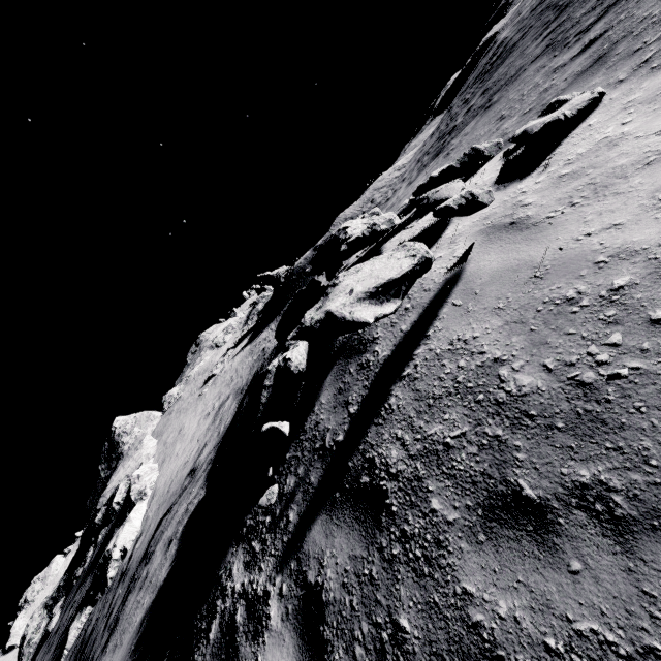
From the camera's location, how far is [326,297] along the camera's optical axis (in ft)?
9.30

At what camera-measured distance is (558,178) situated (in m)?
3.56

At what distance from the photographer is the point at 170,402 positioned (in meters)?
48.5

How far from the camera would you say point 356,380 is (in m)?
4.22

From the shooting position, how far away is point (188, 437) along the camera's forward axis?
27.7 metres

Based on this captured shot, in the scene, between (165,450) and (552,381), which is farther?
(165,450)

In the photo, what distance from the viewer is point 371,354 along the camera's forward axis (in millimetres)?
4289

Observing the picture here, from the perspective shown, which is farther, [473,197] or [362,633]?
[473,197]

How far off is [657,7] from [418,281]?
493cm

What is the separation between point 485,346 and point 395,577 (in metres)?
1.88

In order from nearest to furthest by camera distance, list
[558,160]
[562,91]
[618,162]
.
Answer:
[618,162] → [558,160] → [562,91]

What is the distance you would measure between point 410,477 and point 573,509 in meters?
1.18

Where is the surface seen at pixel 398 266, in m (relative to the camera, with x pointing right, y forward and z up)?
(0.54, 2.65, 0.51)

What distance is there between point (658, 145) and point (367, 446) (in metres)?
3.63

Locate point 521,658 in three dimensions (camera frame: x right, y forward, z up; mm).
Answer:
(921, 1598, -1585)

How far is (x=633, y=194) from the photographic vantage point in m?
2.53

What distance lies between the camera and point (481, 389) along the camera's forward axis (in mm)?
2576

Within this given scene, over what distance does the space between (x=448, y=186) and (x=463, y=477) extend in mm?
4467

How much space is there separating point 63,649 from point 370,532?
92.2 ft

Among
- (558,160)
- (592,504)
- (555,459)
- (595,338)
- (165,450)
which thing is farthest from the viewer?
(165,450)

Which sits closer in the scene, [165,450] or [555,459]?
[555,459]

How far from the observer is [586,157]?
344 cm

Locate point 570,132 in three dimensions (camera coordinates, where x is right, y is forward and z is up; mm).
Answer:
(3011, 4145, 2480)
